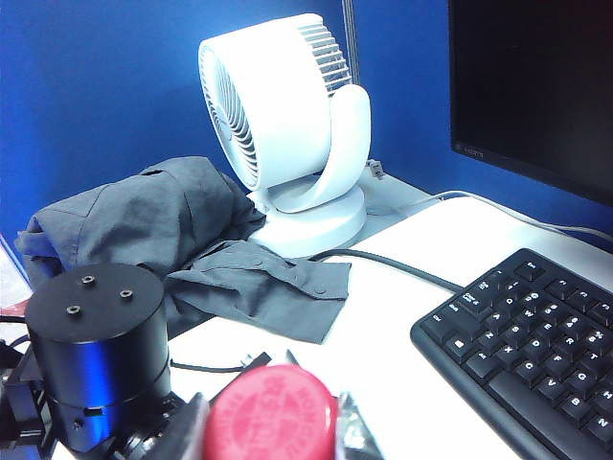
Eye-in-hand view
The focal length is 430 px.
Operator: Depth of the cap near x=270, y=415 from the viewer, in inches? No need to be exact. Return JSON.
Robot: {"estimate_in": 4}
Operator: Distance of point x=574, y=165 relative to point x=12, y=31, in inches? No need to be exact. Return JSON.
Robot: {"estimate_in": 23}
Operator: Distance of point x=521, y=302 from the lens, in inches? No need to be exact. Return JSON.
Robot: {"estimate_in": 15}
